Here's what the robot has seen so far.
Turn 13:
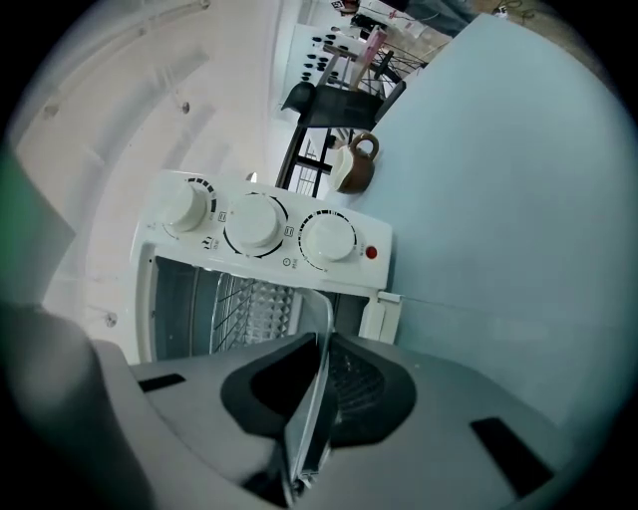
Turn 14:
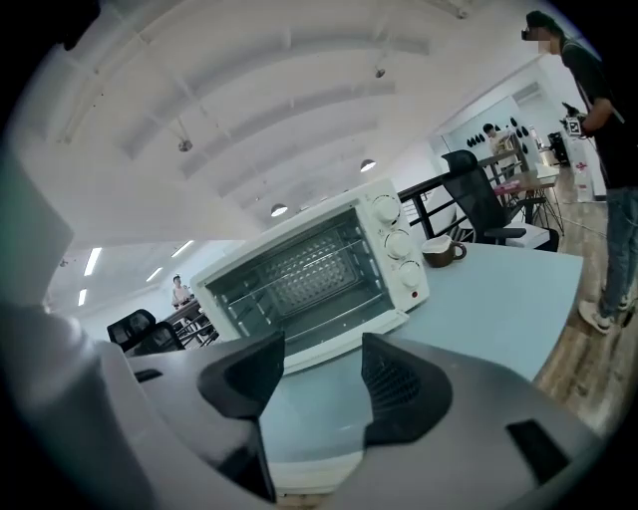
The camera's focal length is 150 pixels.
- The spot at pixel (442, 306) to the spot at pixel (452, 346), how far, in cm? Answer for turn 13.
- 3.3 cm
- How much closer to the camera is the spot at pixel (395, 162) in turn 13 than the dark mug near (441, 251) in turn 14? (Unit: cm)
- 15.2 cm
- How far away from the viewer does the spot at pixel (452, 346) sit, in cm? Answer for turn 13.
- 8.3 cm
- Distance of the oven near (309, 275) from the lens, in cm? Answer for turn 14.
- 50.9 cm
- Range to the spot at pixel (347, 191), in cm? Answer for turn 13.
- 29.6 cm
